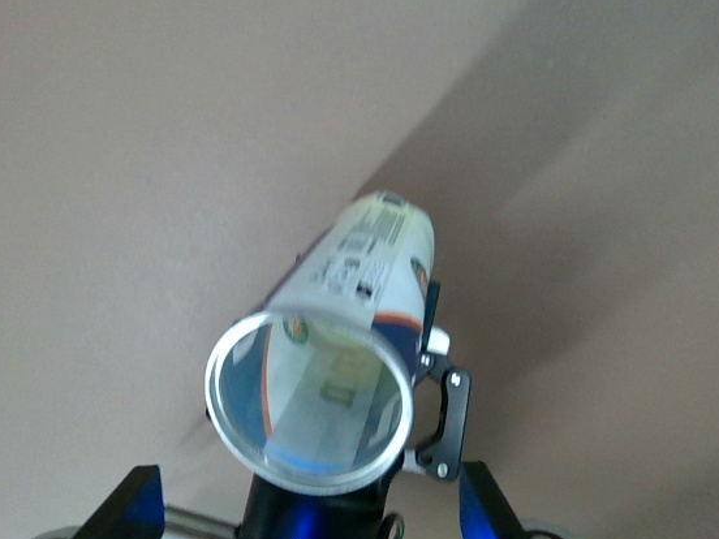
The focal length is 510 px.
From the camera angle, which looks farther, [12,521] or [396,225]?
[12,521]

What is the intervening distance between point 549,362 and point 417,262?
0.680 ft

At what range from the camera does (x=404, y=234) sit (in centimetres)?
25.0

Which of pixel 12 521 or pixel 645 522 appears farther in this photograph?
pixel 12 521

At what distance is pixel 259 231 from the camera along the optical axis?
37.0 centimetres

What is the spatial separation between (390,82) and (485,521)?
0.888 ft

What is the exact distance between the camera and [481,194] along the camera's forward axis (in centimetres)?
34.4

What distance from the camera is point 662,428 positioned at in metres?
0.403

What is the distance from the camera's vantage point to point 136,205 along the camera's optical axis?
37.3cm

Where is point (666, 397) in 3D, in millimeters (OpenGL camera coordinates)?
(238, -100, -392)

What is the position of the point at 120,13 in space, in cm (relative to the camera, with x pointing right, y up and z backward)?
(-15.4, 16.4, -32.3)

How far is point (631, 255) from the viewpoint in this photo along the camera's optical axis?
351mm

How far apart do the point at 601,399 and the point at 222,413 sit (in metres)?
0.327

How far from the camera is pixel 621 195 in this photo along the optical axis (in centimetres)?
33.6

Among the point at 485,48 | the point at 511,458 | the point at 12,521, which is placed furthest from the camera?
the point at 12,521

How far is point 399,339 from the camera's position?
0.174 metres

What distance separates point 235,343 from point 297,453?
0.182 feet

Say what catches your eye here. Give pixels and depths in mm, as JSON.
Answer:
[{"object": "can", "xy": [362, 254], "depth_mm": 210}]
